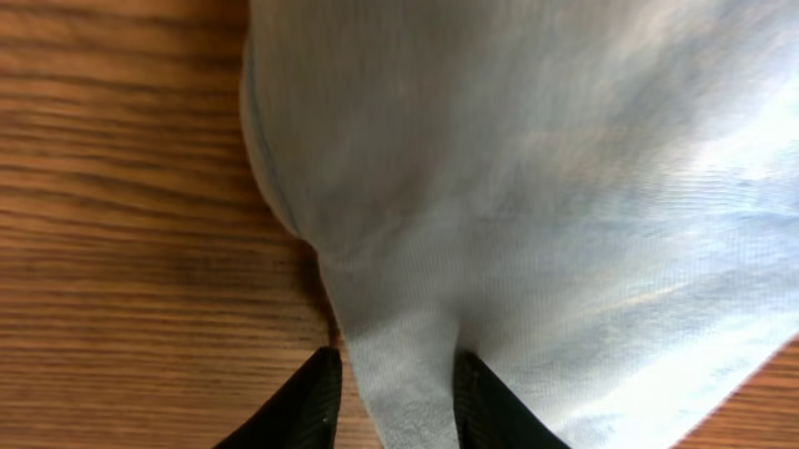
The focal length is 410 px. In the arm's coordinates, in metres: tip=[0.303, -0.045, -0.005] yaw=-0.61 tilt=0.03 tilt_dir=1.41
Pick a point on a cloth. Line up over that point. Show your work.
Cloth: at (526, 154)
Going straight down, the gripper lands at: (397, 353)
Gap right in the image ≈ 0.024 m
Gap up in the image ≈ 0.051 m
Image right, in the arm's axes = (cos(yaw), sin(yaw)) = (cos(-0.61), sin(-0.61)) = (0.820, -0.573)
Image up, in the arm's axes = (-sin(yaw), cos(yaw)) = (0.573, 0.820)
Move = gap right * image right + gap up * image up = 0.024 * (0.820, -0.573) + 0.051 * (0.573, 0.820) = (0.049, 0.028) m
Target = tip + move = (0.303, -0.045) + (0.049, 0.028) = (0.352, -0.017) m
Length of the move = sqrt(0.049^2 + 0.028^2) = 0.056 m
Already lined up (within 0.02 m)? 0.056 >= 0.02, so no
